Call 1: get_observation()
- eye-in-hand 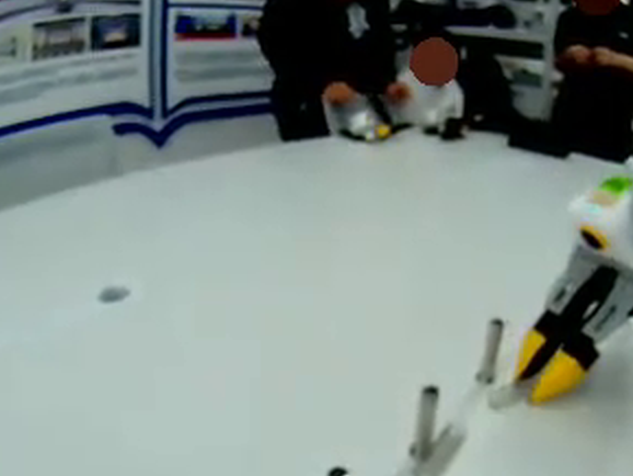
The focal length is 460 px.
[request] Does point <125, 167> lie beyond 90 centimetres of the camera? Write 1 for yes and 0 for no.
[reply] 1
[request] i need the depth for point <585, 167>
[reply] 125.5 centimetres
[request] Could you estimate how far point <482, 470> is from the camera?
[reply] 27.0 centimetres
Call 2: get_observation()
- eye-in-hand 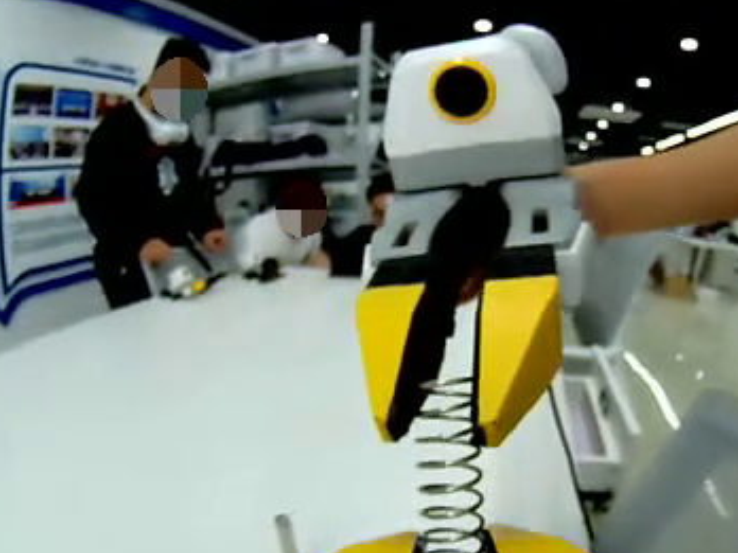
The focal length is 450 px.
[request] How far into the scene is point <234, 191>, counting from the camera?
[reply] 270.6 centimetres
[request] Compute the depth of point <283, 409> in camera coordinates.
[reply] 56.8 centimetres
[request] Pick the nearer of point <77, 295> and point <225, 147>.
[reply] point <77, 295>
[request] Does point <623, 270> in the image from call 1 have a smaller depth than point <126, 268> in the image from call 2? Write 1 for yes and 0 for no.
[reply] 1
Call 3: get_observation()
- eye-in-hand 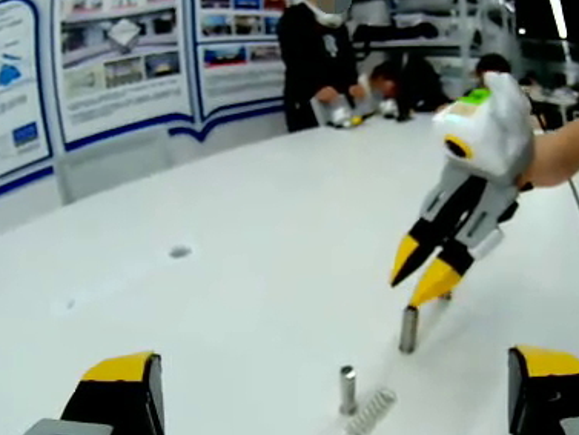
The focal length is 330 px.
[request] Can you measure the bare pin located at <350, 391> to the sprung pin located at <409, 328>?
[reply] 8.9 centimetres
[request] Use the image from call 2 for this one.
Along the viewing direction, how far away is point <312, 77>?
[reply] 248.2 centimetres
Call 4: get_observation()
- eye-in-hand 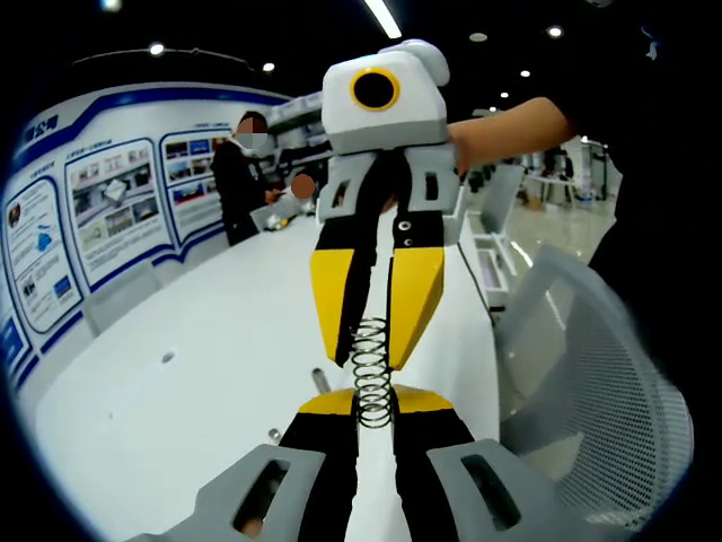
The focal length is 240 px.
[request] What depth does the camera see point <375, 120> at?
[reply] 11.9 centimetres
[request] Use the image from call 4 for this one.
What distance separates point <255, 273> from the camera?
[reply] 72.9 centimetres
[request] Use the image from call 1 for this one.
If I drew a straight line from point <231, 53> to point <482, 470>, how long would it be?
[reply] 247.9 centimetres
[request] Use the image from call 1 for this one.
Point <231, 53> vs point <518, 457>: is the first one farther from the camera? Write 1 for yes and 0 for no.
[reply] 1
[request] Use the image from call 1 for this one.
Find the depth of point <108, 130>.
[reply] 102.9 centimetres
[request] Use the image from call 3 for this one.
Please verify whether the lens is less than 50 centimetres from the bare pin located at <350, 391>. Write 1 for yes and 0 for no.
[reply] 1
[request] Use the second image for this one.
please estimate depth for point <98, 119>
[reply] 213.0 centimetres
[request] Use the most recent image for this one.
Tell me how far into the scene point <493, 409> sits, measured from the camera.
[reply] 22.4 centimetres
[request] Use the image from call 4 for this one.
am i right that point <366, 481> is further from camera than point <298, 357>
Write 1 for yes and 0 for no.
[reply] 0
